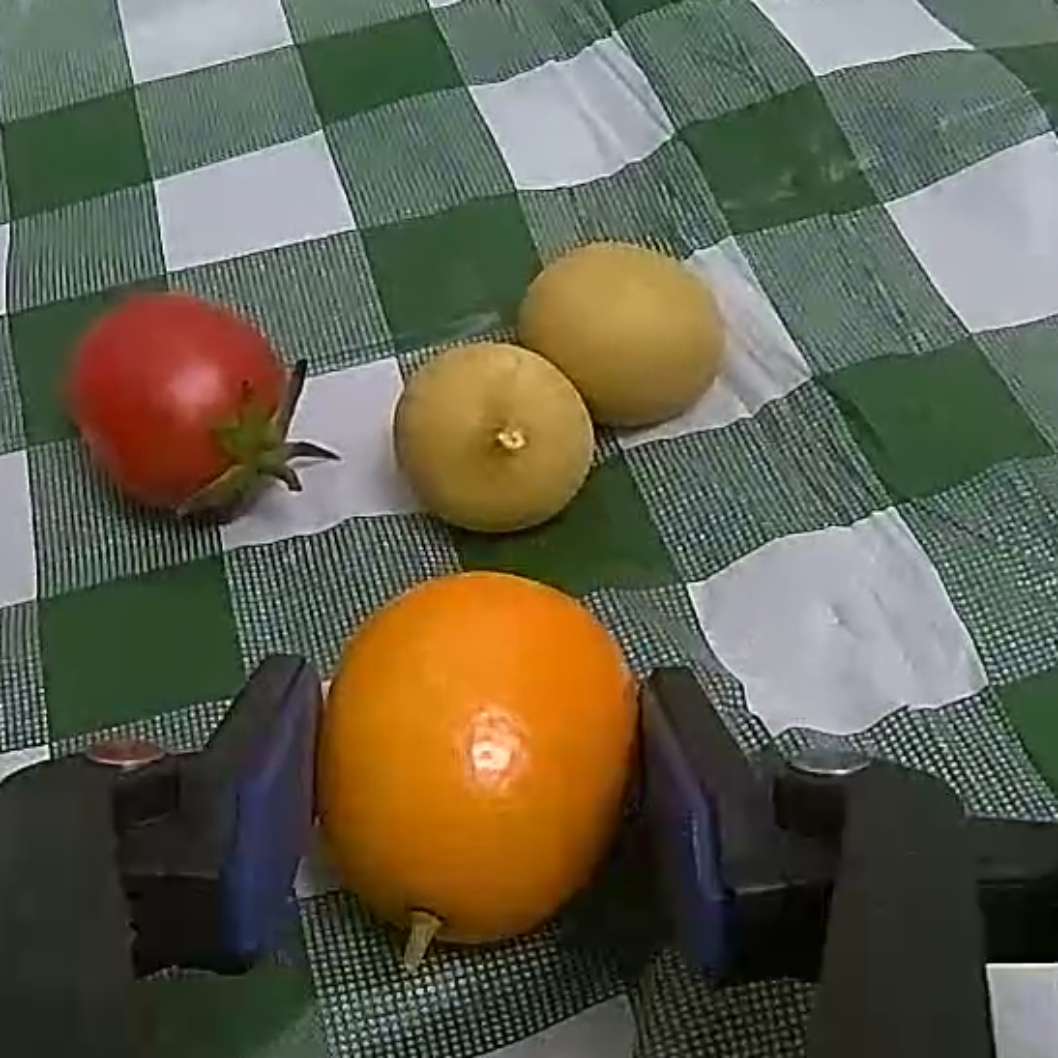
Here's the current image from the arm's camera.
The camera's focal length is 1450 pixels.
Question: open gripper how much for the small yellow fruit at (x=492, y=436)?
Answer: The small yellow fruit at (x=492, y=436): about 0.027 meters.

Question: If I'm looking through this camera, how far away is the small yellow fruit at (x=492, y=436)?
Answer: It's 0.195 meters away.

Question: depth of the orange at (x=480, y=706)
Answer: Somewhere near 0.131 meters.

